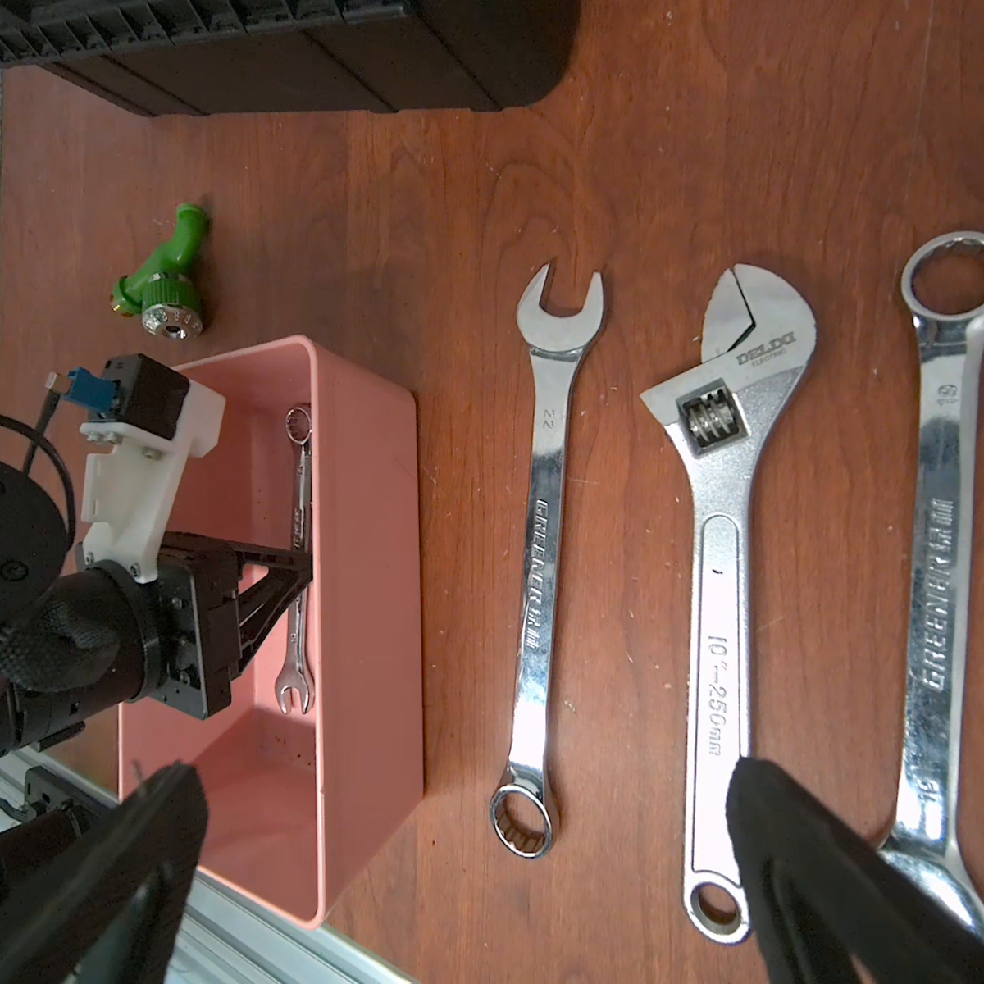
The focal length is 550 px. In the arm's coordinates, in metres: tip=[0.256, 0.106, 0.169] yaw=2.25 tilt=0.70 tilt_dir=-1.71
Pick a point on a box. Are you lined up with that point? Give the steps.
Box: pixel (366, 595)
Where the gripper would land if it went straight down: (669, 626)
Gap right in the image ≈ -0.124 m
Gap up in the image ≈ 0.009 m
Image right, in the arm's axes = (cos(yaw), sin(yaw)) = (cos(2.25), sin(2.25)) = (-0.628, 0.778)
Image up, in the arm's axes = (-sin(yaw), cos(yaw)) = (-0.778, -0.628)
Move = gap right * image right + gap up * image up = -0.124 * (-0.628, 0.778) + 0.009 * (-0.778, -0.628) = (0.071, -0.102) m
New position = tip + move = (0.256, 0.106) + (0.071, -0.102) = (0.327, 0.004) m
Distance to move = sqrt(0.071^2 + (-0.102)^2) = 0.124 m
Lined up (within 0.02 m)? 0.124 >= 0.02, so no
